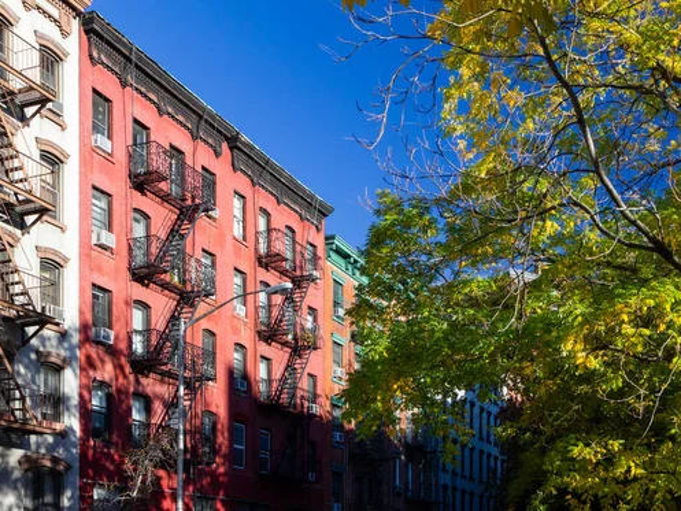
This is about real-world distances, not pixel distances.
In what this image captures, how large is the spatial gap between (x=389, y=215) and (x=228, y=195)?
2182cm

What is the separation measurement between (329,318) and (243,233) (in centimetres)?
1156

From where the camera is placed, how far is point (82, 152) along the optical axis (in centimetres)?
3595

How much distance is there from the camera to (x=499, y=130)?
44.6ft

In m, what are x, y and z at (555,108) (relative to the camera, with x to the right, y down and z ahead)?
(2.41, -1.64, 12.99)

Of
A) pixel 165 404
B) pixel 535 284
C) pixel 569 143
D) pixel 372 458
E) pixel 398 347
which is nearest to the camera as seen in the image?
pixel 569 143

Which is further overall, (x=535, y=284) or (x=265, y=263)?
(x=265, y=263)

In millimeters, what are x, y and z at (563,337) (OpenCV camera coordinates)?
(3379, 1244, 17566)

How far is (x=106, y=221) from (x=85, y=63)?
5074mm

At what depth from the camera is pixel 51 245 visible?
110 ft

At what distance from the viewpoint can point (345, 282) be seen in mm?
62037

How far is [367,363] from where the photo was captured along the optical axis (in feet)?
90.1

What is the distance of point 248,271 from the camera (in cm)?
4865

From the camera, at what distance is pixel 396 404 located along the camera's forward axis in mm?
27655

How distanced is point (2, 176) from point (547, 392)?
1567 centimetres

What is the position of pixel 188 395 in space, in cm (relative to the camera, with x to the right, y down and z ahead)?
(-547, 503, 4163)

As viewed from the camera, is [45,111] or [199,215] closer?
[45,111]

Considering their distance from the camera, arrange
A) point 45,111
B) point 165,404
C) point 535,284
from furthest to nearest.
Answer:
1. point 165,404
2. point 45,111
3. point 535,284

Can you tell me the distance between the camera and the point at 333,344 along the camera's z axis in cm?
5981

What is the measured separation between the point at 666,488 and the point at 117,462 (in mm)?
19867

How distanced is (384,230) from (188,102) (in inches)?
759

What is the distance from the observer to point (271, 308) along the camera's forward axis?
5128 centimetres

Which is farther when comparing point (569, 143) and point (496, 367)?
point (496, 367)
